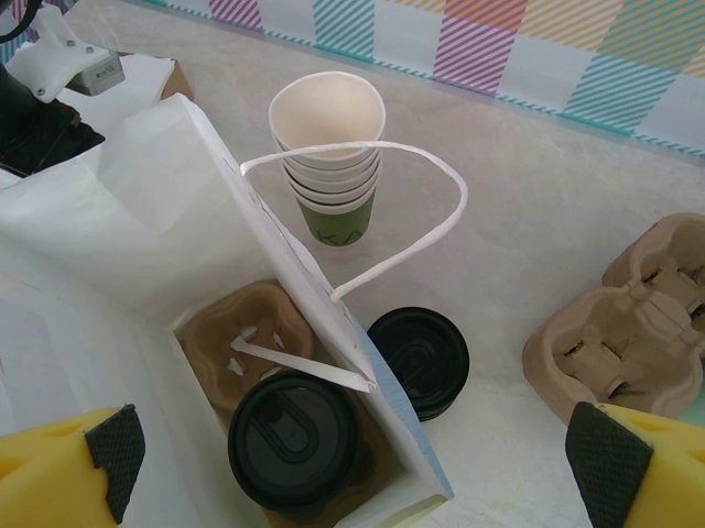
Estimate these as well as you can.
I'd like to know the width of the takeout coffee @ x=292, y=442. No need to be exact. 9 cm
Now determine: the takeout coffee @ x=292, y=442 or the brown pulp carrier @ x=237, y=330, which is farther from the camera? the brown pulp carrier
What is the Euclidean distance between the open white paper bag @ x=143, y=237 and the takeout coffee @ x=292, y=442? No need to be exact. 16 cm
